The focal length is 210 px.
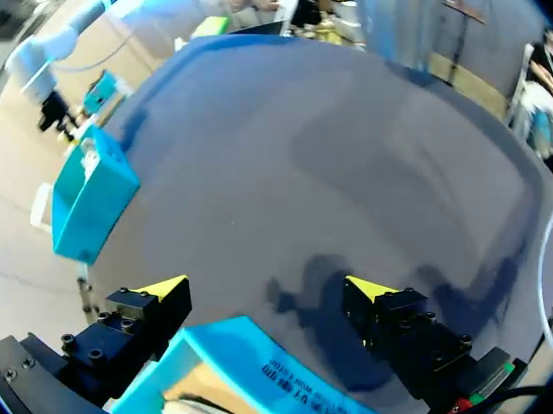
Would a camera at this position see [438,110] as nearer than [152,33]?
Yes

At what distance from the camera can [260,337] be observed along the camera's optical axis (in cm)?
25.7

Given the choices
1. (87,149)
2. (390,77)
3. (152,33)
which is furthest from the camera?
(152,33)

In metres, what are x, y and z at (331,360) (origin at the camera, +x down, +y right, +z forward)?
(0.218, 0.079, 0.237)

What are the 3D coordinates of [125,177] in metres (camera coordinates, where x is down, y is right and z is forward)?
(-0.069, -0.365, 0.423)

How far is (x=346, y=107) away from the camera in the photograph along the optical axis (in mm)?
376

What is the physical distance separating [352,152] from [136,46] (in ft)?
7.876

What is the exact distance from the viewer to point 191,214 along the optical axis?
1.265 ft

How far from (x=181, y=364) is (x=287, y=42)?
0.818 m

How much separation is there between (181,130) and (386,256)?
534 millimetres

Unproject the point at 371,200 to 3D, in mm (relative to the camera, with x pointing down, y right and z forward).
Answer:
(-9, 145, 304)

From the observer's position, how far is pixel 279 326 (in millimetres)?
276

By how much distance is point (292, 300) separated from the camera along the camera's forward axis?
0.286 meters

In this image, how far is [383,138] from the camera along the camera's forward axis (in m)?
0.331

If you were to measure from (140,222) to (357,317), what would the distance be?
1.596 feet

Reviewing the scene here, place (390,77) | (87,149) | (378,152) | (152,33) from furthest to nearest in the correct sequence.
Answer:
(152,33)
(87,149)
(390,77)
(378,152)

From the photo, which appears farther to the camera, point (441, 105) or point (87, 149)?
point (87, 149)

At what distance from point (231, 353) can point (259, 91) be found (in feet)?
1.690

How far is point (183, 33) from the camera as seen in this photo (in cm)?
147.4

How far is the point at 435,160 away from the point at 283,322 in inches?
14.22

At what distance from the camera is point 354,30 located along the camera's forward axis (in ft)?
4.693

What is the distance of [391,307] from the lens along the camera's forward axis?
6.7cm

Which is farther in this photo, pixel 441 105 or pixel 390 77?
pixel 390 77
